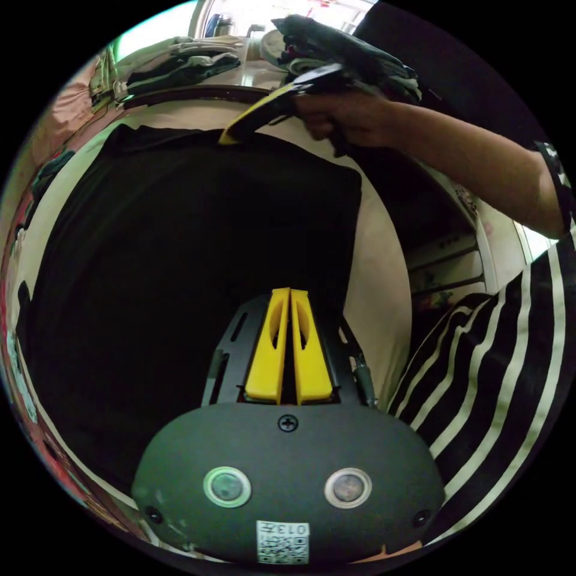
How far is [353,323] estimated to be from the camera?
0.823 ft

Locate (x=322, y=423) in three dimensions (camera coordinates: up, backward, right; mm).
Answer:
(-41, -42, 10)

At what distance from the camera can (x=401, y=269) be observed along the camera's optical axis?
1.011 feet

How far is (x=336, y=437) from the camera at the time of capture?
0.039 m

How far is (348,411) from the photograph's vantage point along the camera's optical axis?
0.045 metres

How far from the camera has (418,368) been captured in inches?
9.24

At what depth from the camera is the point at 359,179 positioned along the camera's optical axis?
1.043 feet

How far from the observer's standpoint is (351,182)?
0.304m

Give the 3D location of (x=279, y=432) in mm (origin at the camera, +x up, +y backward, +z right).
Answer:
(-43, -40, -3)

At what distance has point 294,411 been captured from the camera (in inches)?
1.81

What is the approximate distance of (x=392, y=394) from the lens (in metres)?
0.257
